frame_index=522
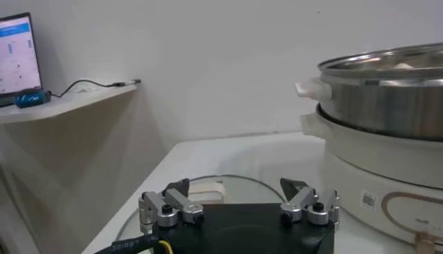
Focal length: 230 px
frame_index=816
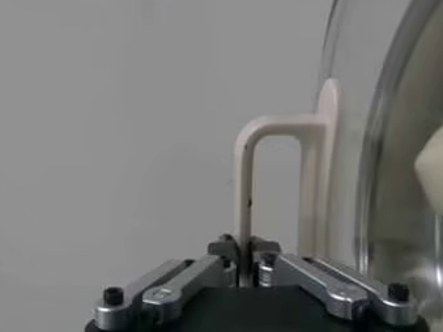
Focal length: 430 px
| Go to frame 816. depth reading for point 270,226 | 57.4 centimeters |
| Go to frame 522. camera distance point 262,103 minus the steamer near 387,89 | 45.0 centimeters |
